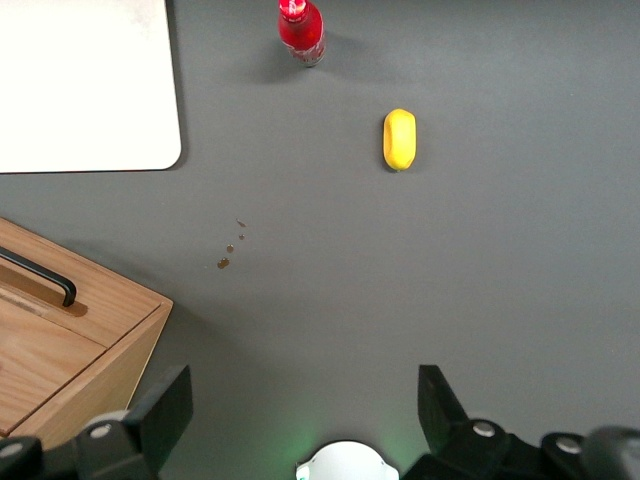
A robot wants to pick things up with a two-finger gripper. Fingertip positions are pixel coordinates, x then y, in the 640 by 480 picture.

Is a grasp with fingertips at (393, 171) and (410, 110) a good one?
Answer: Yes

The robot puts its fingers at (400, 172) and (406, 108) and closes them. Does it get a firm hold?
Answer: Yes

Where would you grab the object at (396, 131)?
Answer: [[377, 141], [419, 139]]

